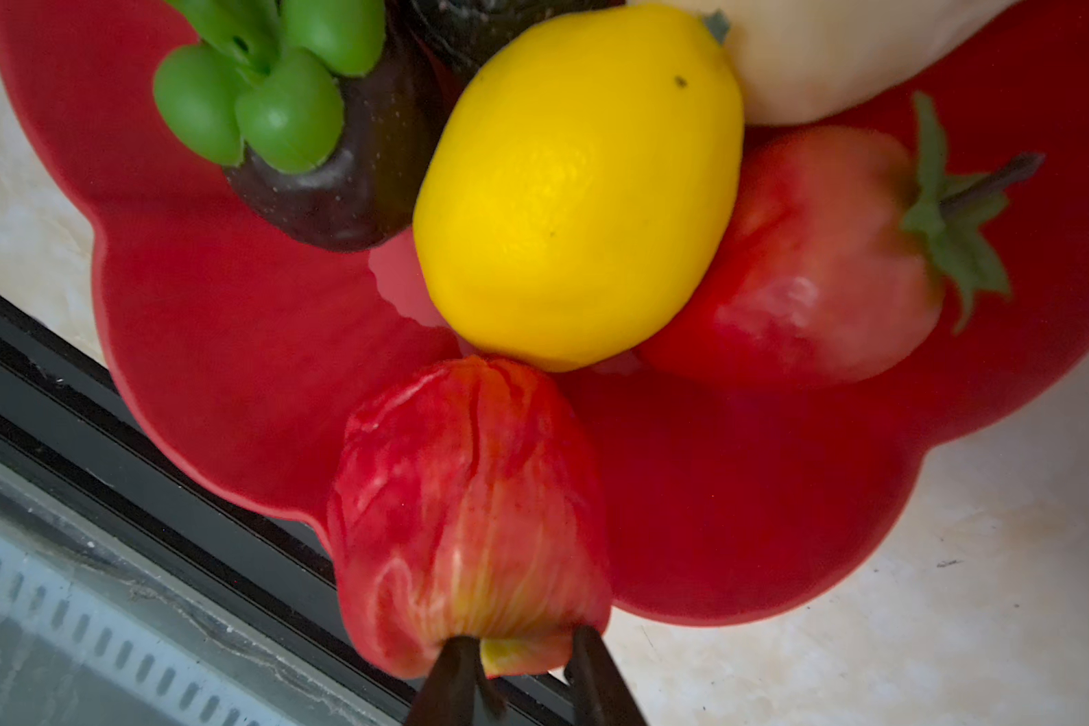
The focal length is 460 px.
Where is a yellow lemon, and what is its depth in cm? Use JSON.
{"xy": [579, 185], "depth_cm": 8.5}
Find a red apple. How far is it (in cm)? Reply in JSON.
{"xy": [466, 512], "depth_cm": 8.0}
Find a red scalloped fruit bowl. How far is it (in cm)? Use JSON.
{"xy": [202, 343], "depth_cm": 13.4}
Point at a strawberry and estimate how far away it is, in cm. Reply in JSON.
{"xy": [808, 262], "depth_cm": 9.5}
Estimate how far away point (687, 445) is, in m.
0.15
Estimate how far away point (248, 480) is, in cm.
13.2
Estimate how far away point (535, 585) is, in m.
0.08
